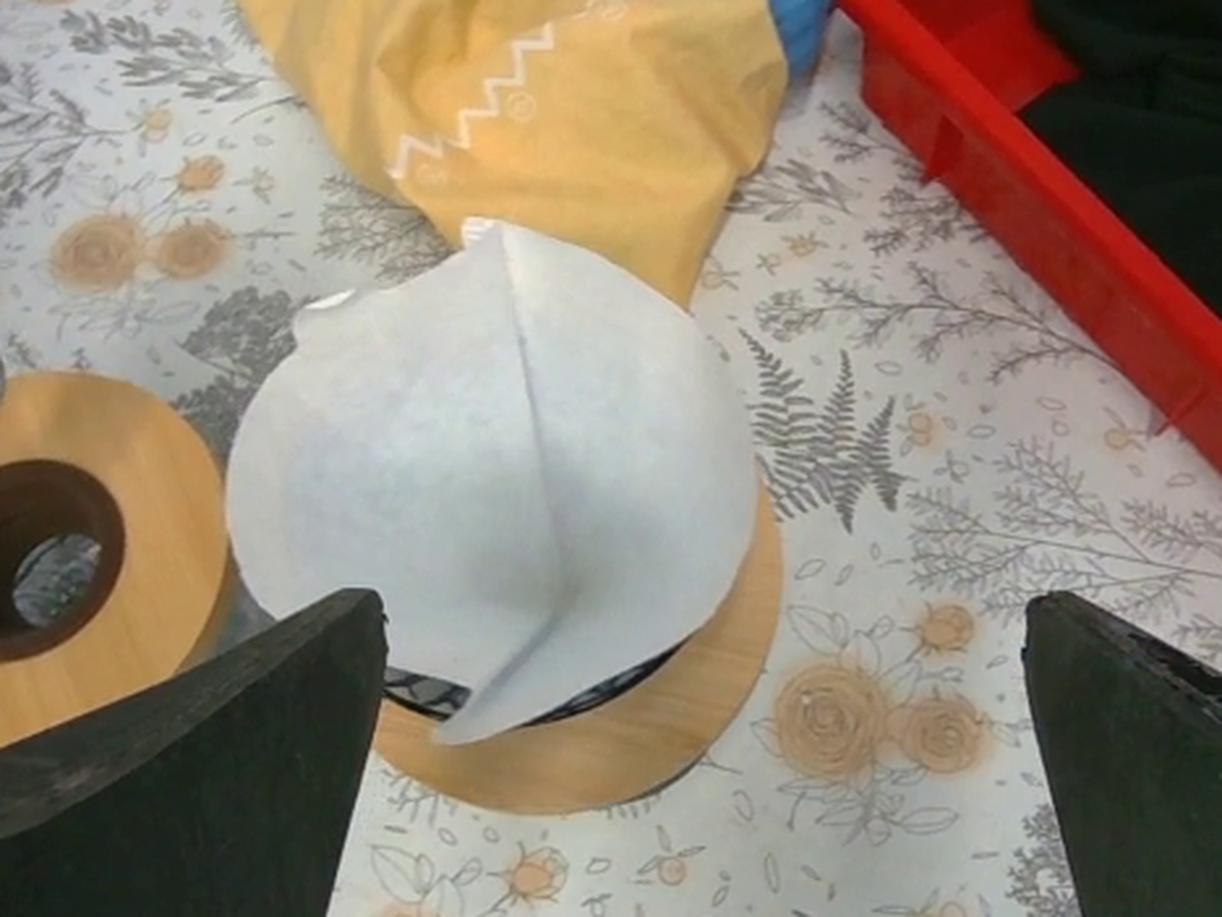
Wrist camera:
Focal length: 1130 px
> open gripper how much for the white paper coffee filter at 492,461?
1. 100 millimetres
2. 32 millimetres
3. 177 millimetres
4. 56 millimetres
1
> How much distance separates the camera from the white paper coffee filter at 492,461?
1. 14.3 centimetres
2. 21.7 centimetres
2
